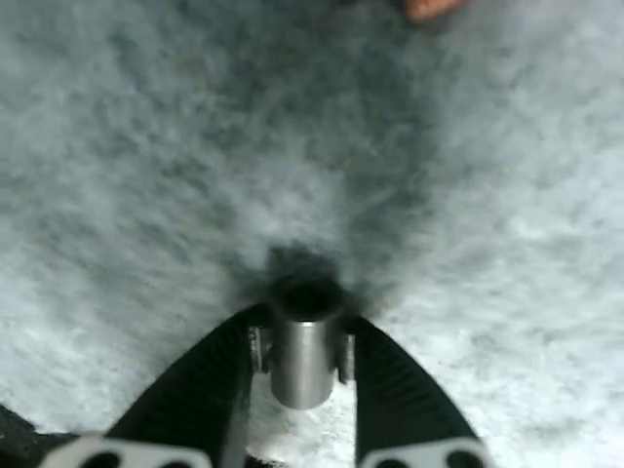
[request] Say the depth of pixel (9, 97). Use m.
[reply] 0.090
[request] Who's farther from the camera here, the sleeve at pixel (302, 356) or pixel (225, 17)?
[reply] sleeve at pixel (302, 356)
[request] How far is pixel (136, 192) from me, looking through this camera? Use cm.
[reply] 10.0
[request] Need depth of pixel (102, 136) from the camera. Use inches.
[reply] 3.6
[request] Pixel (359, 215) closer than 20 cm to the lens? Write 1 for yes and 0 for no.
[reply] 1
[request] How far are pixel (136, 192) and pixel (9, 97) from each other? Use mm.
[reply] 31
